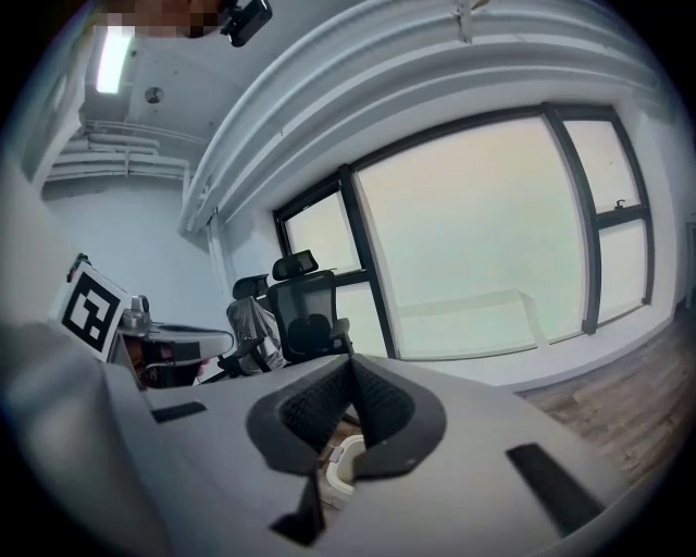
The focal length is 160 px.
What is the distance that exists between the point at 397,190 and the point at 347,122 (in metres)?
0.586

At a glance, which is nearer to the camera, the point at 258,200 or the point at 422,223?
the point at 422,223

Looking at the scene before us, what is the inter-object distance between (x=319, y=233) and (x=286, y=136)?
838 millimetres

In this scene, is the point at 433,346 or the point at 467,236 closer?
the point at 467,236

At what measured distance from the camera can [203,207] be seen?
1.302 metres

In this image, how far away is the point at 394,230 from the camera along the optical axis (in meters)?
1.173

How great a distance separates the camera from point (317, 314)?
1077mm

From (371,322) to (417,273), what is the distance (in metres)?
0.577

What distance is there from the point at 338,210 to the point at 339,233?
0.639ft

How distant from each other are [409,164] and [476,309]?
45.30 inches

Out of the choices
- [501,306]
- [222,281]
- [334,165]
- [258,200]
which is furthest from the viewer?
[222,281]

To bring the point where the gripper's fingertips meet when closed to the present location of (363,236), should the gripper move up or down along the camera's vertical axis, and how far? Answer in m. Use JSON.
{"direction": "up", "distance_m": 0.336}

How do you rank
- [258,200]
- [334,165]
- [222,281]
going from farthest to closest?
[222,281] → [258,200] → [334,165]

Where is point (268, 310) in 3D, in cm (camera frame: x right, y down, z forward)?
(-66.5, 29.6, 123.8)

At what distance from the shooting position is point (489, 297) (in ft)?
3.062

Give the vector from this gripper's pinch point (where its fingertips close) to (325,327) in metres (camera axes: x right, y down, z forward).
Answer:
(-0.154, 0.307, 0.954)

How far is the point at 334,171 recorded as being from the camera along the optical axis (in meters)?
1.244

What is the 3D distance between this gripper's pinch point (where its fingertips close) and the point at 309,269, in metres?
1.082

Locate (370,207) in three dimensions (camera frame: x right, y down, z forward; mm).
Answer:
(160, -525, 1224)

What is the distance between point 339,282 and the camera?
1.421 m

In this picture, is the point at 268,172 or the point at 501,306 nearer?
the point at 501,306

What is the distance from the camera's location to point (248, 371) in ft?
3.364

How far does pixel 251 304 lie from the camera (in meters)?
1.090

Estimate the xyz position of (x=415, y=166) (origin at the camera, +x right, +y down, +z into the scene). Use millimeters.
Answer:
(473, -769, 1005)

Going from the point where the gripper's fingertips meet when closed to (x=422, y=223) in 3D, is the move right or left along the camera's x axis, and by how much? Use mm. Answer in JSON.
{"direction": "right", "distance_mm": 517}

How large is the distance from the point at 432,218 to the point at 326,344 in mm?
1131

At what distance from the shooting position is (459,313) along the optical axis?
1.055 meters
